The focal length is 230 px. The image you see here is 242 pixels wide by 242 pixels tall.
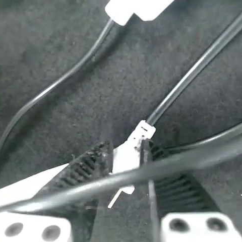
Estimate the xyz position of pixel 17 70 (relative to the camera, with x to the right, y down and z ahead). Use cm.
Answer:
(-5.3, -2.6, 11.9)

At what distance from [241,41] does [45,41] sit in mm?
92

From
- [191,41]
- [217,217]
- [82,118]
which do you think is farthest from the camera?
[82,118]

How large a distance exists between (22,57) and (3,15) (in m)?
0.020

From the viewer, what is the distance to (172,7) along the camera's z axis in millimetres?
101

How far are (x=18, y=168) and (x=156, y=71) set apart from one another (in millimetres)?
105

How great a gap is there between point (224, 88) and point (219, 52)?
0.063 feet

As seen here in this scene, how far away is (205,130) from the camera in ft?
0.419

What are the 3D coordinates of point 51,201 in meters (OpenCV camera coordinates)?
(-0.026, 0.031, 0.089)

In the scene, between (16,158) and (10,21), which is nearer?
(10,21)

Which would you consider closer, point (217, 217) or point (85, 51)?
point (217, 217)

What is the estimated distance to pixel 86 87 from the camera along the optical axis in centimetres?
12.1

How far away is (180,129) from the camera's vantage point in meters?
0.128

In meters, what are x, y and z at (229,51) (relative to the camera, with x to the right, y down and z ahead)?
(0.052, -0.033, 0.107)

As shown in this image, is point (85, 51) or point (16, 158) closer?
point (85, 51)

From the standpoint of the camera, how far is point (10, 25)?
10.9 centimetres

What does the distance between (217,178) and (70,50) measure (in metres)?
0.112

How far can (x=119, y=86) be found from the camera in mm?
119

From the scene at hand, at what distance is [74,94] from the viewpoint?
123 millimetres

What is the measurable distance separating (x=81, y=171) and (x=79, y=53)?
56 mm

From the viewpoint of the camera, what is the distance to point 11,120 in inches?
5.23

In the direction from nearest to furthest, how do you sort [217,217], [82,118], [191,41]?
[217,217], [191,41], [82,118]

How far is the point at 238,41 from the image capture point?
0.105 metres
